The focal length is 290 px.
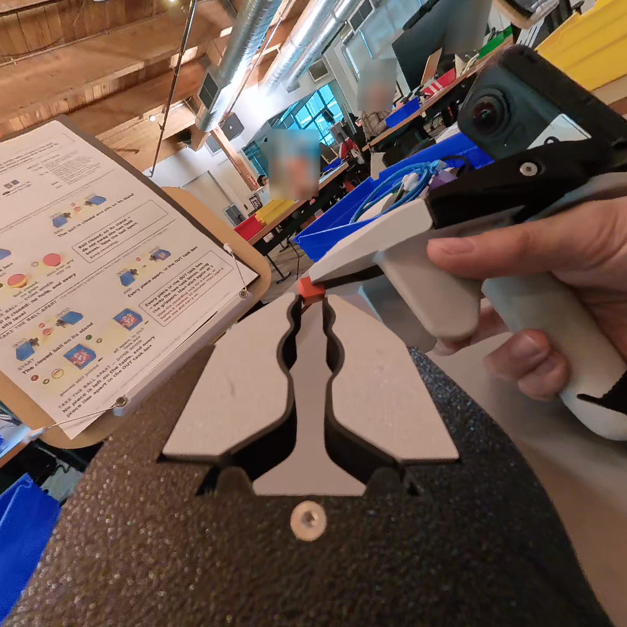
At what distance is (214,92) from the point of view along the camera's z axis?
481.1 cm

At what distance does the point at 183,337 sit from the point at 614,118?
0.400 meters

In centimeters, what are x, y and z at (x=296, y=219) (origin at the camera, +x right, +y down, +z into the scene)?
(-12.3, -65.8, 206.8)

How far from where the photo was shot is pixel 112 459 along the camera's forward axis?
0.061 metres

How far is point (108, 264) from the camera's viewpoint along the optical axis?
0.384 metres

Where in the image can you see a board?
(88, 275)

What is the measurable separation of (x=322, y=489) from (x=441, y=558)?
0.191 metres

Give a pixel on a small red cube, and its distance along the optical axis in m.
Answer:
[311,290], 0.137 m

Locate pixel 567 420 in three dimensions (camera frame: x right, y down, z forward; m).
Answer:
(0.138, 0.058, 0.158)

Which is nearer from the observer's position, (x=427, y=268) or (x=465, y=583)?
(x=465, y=583)

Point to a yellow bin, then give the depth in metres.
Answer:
(601, 31), 0.446 metres

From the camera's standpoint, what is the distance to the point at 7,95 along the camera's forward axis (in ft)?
10.195

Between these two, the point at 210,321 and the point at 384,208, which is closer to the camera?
the point at 210,321

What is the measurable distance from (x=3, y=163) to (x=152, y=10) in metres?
5.159

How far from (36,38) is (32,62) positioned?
0.253 meters

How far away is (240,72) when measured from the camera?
4.616 m

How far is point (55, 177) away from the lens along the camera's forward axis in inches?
16.73

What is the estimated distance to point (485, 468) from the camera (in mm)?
60

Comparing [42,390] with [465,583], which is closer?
[465,583]

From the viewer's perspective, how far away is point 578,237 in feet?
0.351
